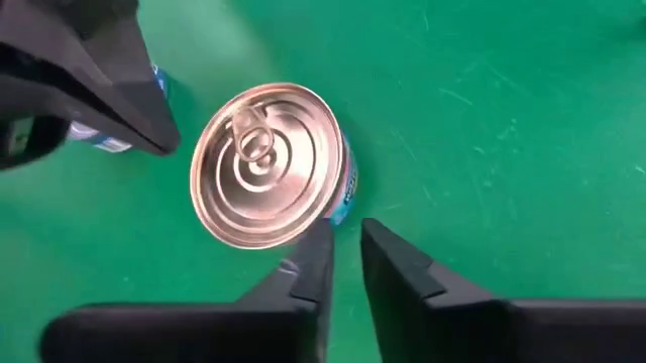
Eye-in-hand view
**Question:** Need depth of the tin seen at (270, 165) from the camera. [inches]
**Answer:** 6.4

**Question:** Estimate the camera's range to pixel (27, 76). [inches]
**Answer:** 5.8

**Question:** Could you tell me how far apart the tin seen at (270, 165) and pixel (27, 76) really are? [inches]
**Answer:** 4.5

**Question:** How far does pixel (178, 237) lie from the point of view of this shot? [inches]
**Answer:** 8.8

